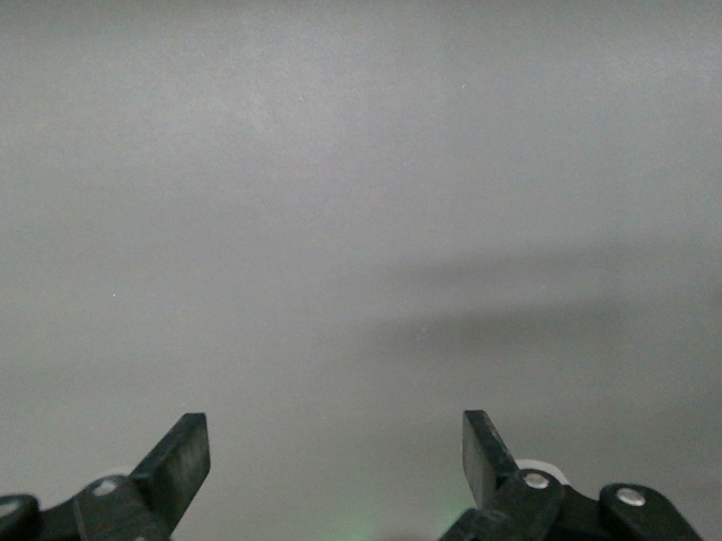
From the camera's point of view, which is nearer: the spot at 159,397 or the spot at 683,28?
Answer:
the spot at 683,28
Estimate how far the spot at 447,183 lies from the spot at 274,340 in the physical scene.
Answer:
roughly 0.294 meters
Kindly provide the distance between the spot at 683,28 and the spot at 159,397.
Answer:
roughly 0.768 meters
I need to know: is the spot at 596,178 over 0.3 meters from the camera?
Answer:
yes
